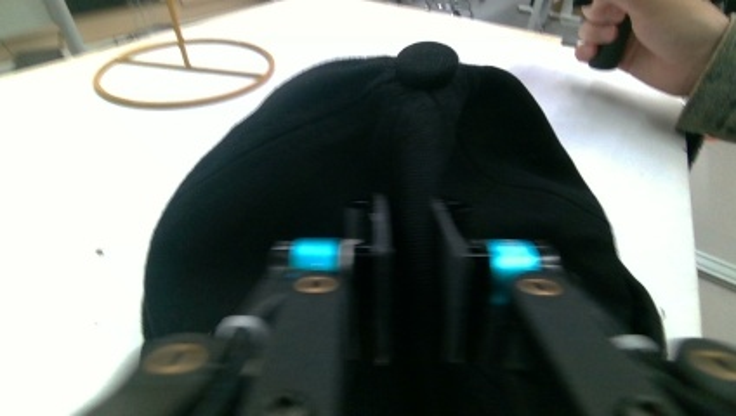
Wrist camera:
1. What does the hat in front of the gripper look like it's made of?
Some kind of fabric
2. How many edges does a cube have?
Twelve edges
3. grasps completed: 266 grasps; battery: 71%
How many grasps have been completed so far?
So far, 266 grasps have been completed.
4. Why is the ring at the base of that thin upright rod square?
It isn't square; the ring at the base of the rod is round.
5. From where the camera sits, does the cap @ column 417, row 130 lie nearer than the spot at pixel column 703, row 123? Return a boolean.
True
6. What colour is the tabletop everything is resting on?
The tabletop is white.
